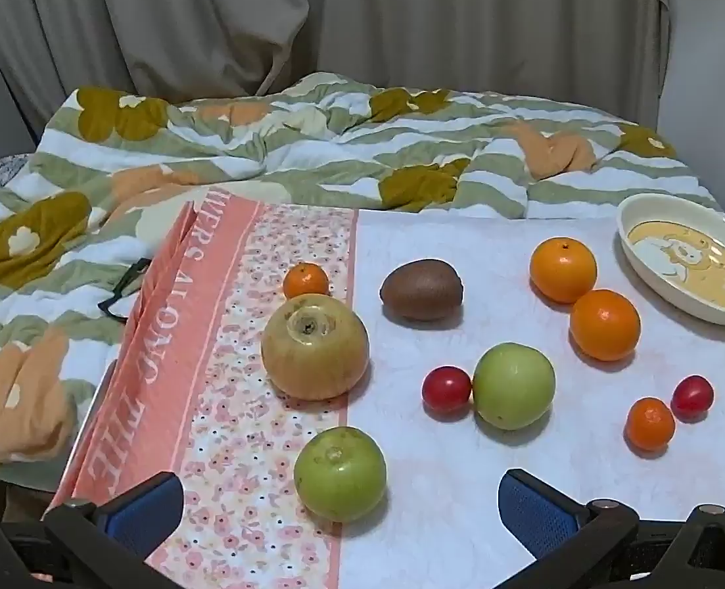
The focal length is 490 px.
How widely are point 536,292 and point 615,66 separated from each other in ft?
4.660

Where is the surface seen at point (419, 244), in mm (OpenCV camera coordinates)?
(55, -48, 469)

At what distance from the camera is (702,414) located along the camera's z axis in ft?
0.995

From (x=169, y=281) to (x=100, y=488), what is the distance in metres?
0.216

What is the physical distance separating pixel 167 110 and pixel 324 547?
109.0cm

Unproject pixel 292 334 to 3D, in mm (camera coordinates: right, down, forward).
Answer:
(-44, 25, 308)

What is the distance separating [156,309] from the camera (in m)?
0.399

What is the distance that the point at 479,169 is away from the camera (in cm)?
89.8

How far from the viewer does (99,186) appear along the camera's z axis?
923 millimetres

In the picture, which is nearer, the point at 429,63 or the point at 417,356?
the point at 417,356

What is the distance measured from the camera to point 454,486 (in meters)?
0.279

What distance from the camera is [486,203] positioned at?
0.784 m

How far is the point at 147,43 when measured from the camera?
4.068 ft

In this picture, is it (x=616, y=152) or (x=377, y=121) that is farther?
(x=377, y=121)

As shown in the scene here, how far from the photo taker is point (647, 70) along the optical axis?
1252 millimetres

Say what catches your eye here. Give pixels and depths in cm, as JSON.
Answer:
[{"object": "green apple", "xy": [339, 474], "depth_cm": 24.4}, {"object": "yellow pear", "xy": [315, 346], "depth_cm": 30.4}, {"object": "kiwi", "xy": [422, 289], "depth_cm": 37.0}]

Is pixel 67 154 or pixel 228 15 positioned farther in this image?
pixel 228 15

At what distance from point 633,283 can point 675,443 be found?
178mm
